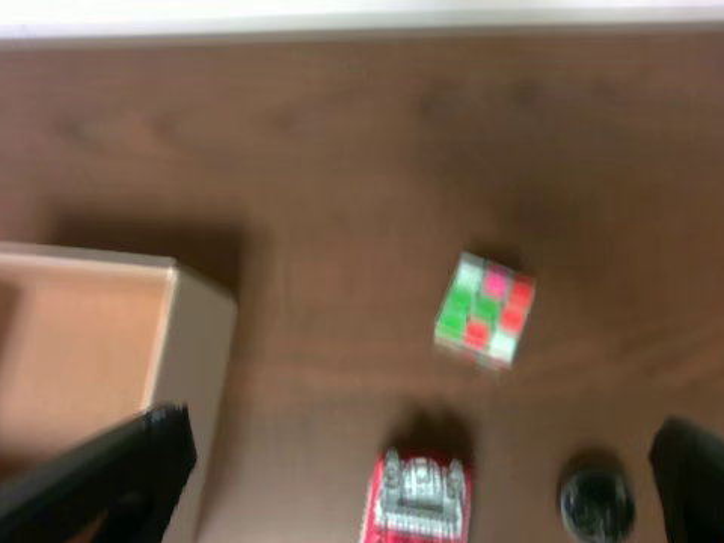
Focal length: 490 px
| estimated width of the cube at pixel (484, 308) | 55 millimeters |
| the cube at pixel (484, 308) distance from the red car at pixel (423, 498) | 128 millimeters |
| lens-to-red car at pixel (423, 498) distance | 302 millimeters |
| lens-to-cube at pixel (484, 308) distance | 336 millimeters |
